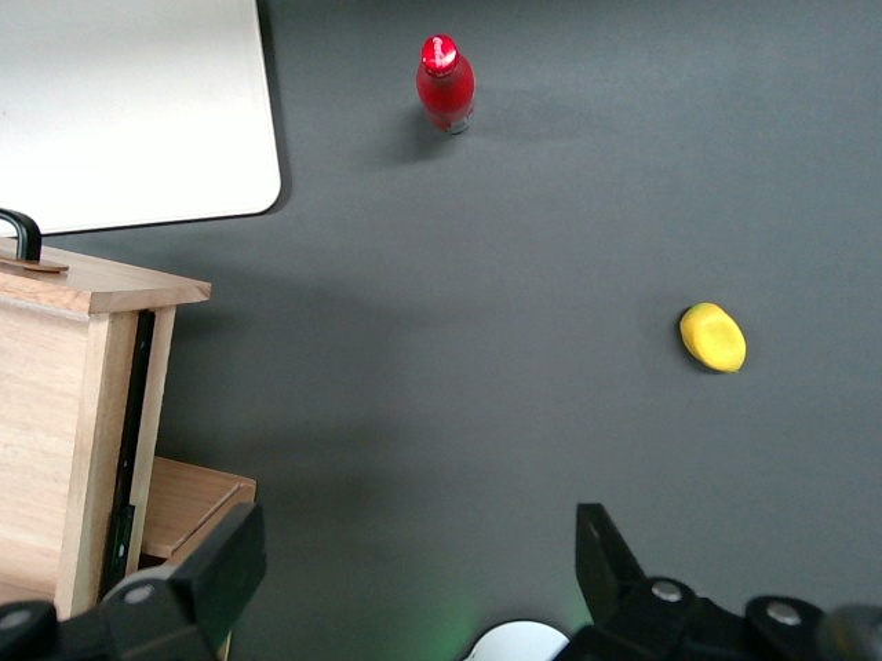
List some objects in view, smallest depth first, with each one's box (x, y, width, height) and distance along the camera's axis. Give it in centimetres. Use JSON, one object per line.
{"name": "wooden cabinet", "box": [0, 248, 209, 370], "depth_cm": 42.9}
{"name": "red bottle", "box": [416, 34, 59, 100], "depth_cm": 43.7}
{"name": "yellow lemon", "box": [679, 303, 68, 70], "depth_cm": 58.5}
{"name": "white board", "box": [0, 0, 280, 234], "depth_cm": 59.0}

